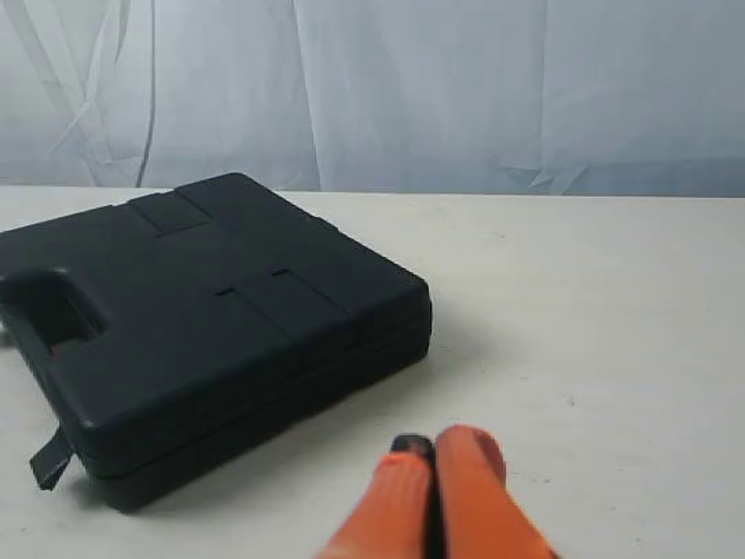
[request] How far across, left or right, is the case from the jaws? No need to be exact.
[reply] Left: 13 cm
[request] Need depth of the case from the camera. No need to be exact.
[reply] 36 cm
